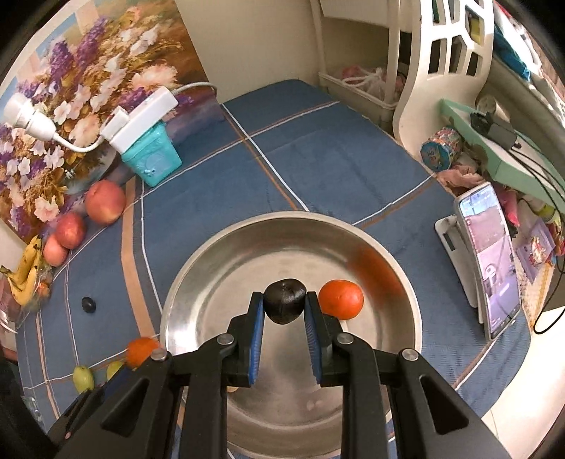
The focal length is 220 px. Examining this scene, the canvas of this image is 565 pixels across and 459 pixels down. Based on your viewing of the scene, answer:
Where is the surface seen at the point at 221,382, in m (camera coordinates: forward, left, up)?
(0.061, 0.020, -0.048)

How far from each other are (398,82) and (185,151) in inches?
15.84

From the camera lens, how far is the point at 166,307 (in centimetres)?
18.5

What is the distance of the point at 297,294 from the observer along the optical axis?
11.4 cm

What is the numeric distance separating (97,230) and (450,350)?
549 mm

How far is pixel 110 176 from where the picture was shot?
0.31m

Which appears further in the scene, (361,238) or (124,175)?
(124,175)

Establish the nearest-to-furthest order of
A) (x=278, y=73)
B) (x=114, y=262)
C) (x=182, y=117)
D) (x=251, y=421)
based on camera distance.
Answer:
(x=251, y=421), (x=114, y=262), (x=182, y=117), (x=278, y=73)

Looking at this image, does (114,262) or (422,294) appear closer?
(422,294)

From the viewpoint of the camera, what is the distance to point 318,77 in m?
0.42

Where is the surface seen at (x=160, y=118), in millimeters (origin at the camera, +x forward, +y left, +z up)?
(241, 176, 180)

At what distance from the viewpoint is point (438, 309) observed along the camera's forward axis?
0.562 feet

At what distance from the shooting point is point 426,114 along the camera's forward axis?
261 mm

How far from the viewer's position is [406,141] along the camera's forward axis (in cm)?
27.3

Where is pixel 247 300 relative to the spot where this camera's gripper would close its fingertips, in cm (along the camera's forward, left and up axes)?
(8.1, 3.6, -2.2)

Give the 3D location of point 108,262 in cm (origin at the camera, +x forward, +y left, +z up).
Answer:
(25.8, 27.0, -3.1)

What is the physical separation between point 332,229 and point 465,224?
134 millimetres

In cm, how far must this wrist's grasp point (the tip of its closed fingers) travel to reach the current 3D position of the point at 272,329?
8.1

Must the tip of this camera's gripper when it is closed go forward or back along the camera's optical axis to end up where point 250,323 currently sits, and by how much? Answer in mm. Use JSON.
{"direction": "back", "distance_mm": 41}

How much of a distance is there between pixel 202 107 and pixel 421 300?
437 millimetres

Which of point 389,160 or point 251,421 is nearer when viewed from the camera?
point 251,421

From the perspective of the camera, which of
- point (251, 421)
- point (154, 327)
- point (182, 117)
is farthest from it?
point (182, 117)

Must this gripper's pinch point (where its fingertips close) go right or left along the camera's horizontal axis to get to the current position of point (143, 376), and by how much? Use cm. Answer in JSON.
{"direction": "left", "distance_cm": 4.7}

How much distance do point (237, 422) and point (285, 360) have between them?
0.08 metres

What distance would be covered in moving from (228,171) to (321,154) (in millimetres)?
131

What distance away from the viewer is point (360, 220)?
227 millimetres

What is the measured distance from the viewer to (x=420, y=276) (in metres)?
0.19
